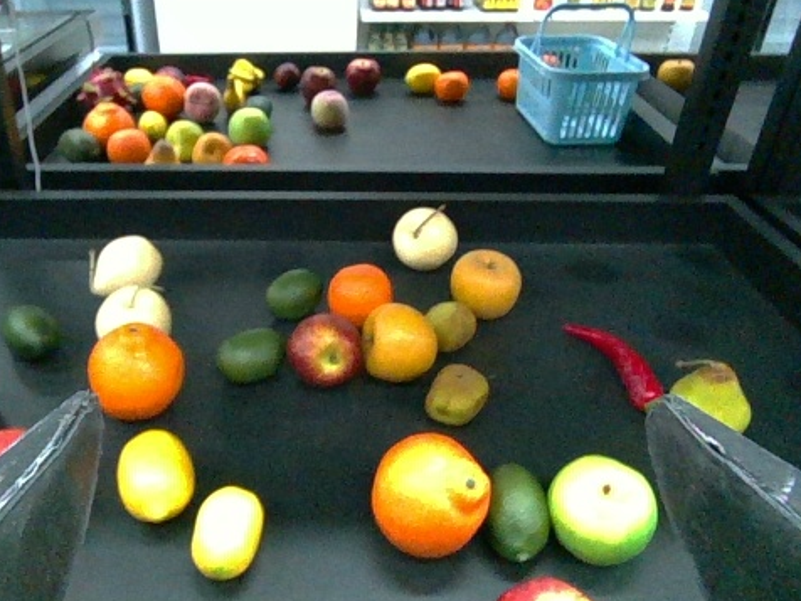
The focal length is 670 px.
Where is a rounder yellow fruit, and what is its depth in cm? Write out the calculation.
Pixel: (159, 473)
Edge pixels: (156, 430), (156, 524)
Size in the image = 524 - 430 = 94 px
Actual size ≈ 8.1 cm
Depth = focal length · actual size / size in the image = 670 · 8.1 / 94 = 57.7 cm
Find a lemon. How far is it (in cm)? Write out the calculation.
Pixel: (226, 532)
Edge pixels: (217, 579), (237, 487)
Size in the image = √((237 - 217)² + (579 - 487)²) = 94 px
Actual size ≈ 7.1 cm
Depth = focal length · actual size / size in the image = 670 · 7.1 / 94 = 50.6 cm
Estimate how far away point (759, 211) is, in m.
0.96
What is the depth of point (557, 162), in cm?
123.8
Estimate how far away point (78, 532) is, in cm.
9.4
